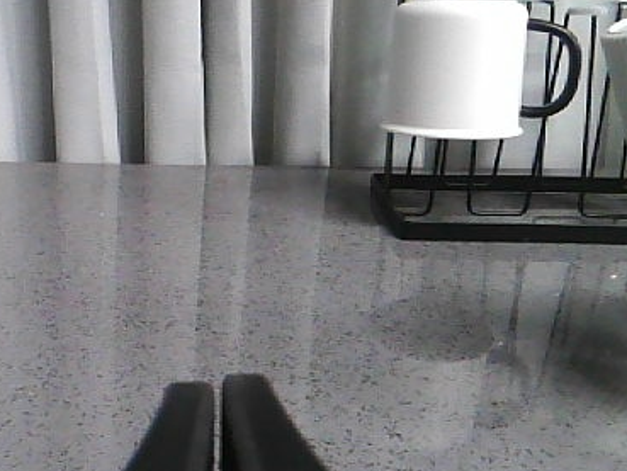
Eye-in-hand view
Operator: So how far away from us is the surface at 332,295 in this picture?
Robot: 49.8 cm
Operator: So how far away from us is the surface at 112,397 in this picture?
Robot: 37.2 cm
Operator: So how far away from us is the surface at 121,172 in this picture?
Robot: 72.6 cm
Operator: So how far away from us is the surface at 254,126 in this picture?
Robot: 80.0 cm
